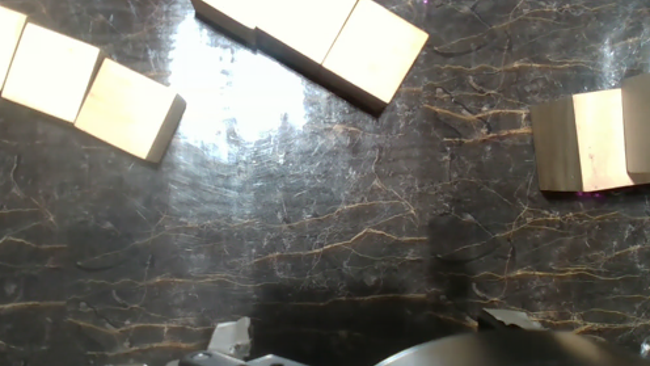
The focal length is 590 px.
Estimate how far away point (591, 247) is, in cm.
42.5
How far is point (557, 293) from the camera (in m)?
0.426
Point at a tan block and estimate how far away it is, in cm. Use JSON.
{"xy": [133, 110], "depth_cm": 37.7}
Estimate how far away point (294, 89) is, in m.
0.424
